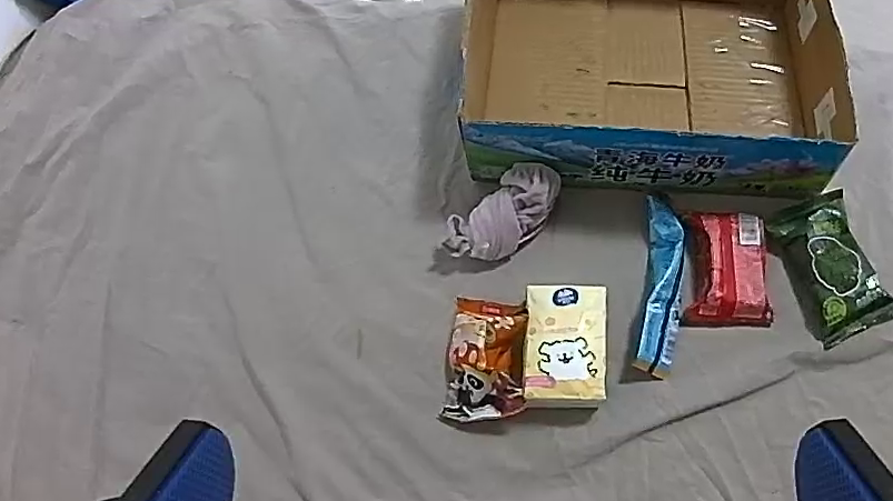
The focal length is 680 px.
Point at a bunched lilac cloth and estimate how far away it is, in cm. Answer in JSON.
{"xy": [504, 214], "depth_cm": 55.5}
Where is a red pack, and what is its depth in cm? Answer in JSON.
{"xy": [726, 267], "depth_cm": 54.0}
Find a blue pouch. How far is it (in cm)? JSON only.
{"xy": [662, 287], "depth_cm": 53.6}
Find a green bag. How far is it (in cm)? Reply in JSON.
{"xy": [832, 264], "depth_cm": 52.7}
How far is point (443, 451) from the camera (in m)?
0.503
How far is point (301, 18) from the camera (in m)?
0.703
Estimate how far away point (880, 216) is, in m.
0.579
